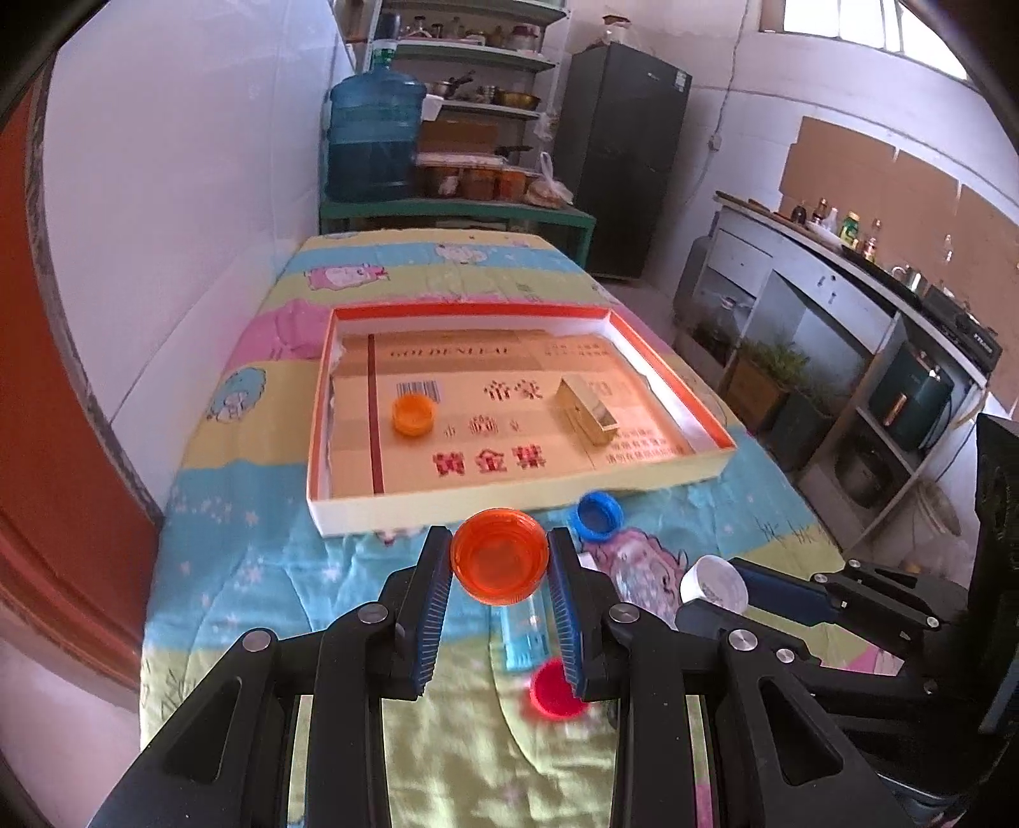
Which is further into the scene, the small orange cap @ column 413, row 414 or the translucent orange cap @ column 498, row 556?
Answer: The small orange cap.
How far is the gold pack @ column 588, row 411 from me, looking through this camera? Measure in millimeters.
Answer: Approximately 291 millimeters.
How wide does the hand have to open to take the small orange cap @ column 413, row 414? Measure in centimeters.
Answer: Approximately 3 centimeters.
